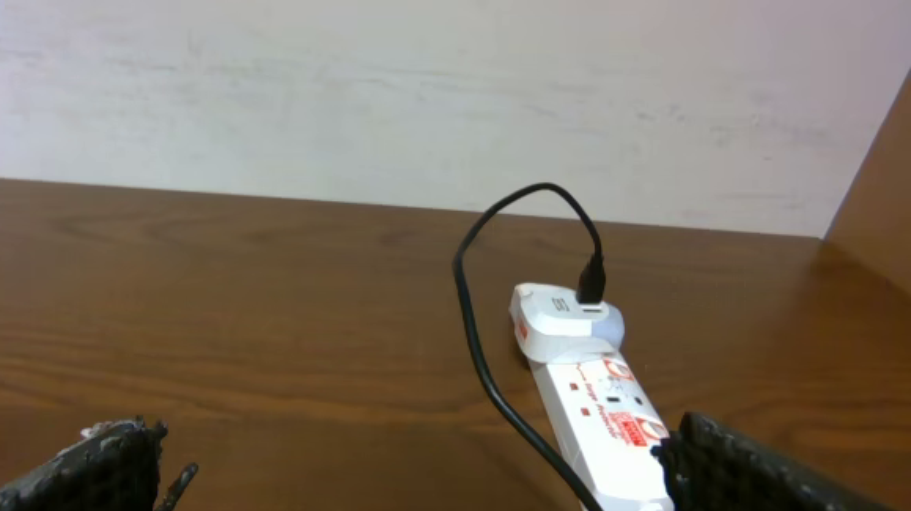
How far forward must the end effector still travel before its fingertips come level with the socket at column 606, row 417, in millimeters? Answer in JSON.
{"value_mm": 177}
How far do I need to slide sideways to line up with the white adapter at column 557, row 321, in millimeters? Answer in JSON. Use signs: + is left.
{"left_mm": -103}
If I wanted my jaws lined up with the socket at column 606, row 417, how far would I slide sideways, in millimeters? Answer in JSON. Count left as positive.
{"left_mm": -123}
How far ahead of your fingertips is the white adapter at column 557, row 321, counting only the way the gripper faces, in millimeters? Answer in JSON.
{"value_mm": 230}
